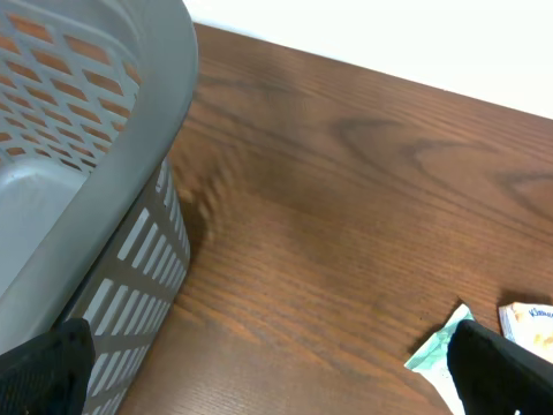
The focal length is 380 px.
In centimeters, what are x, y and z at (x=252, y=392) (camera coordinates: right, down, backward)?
(-2.2, 17.2, -34.6)

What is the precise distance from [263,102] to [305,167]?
0.335 ft

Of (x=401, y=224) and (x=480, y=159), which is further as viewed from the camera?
(x=480, y=159)

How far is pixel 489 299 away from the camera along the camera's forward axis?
384mm

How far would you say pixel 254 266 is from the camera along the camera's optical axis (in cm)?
38.7

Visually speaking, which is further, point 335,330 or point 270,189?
point 270,189

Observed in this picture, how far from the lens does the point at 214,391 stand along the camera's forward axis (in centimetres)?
34.5

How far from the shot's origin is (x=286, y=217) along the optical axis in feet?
1.337

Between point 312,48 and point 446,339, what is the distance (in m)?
0.375

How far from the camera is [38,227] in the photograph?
38.3cm

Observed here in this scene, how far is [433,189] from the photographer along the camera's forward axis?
425 millimetres

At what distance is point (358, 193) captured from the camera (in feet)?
1.380

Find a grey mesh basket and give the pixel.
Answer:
(37, 173)

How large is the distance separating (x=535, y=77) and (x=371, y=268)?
286 mm

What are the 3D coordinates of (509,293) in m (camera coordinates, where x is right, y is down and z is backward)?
(0.239, 0.088, -0.386)

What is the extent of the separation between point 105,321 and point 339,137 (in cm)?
33.1

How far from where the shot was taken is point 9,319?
0.117m

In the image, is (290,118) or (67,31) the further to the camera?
(290,118)
